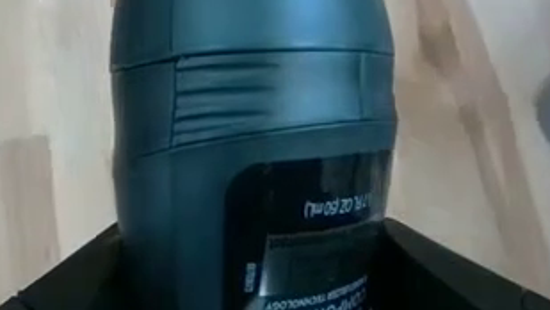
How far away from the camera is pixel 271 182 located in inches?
3.09

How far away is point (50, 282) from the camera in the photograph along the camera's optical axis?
7.6cm

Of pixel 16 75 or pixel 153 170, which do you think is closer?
pixel 153 170

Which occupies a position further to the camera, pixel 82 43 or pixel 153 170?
pixel 82 43

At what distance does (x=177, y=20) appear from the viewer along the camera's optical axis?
78mm

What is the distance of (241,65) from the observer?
0.254 ft

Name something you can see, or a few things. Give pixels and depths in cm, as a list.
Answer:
- dark roll-on bottle (250, 104): 7.8 cm
- dark deodorant bottle (250, 139): 7.8 cm

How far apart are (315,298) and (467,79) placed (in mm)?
244

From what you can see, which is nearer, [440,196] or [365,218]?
[365,218]

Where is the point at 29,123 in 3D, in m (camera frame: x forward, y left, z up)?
(0.301, 0.133, 0.017)

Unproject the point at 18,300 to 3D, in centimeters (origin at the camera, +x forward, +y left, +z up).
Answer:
(7.1, 3.3, -1.8)

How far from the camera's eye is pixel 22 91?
306 millimetres

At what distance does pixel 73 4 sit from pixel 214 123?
276mm

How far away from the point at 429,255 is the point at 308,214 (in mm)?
22

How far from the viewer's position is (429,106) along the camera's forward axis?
0.300m

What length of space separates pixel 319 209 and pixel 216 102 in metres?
0.021

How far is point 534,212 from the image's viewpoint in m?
0.286

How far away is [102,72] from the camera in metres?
0.308
